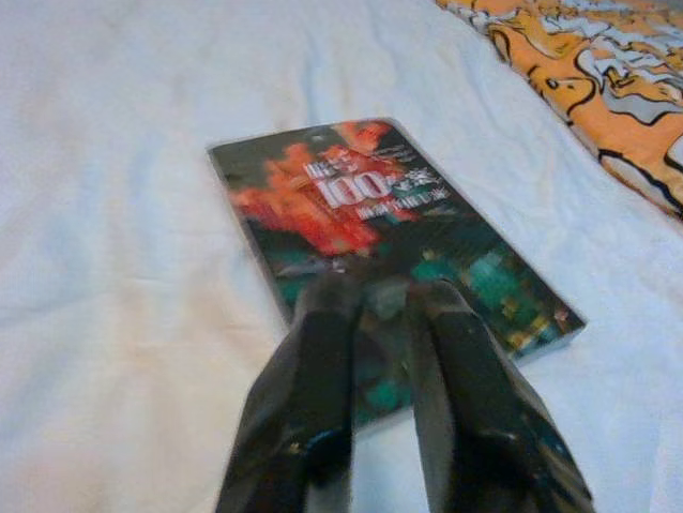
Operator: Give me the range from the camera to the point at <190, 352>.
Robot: Estimated at 0.185 m.
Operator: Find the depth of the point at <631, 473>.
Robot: The depth is 0.184 m.
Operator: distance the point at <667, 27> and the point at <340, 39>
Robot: approx 0.839 m
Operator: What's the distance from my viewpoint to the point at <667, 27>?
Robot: It's 0.922 m away.
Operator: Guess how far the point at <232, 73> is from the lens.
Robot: Around 0.393 m.
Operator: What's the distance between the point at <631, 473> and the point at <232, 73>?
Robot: My estimate is 0.399 m.
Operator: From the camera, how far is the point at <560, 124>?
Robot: Approximately 0.431 m.
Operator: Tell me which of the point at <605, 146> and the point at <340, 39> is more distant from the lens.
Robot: The point at <340, 39> is the more distant one.
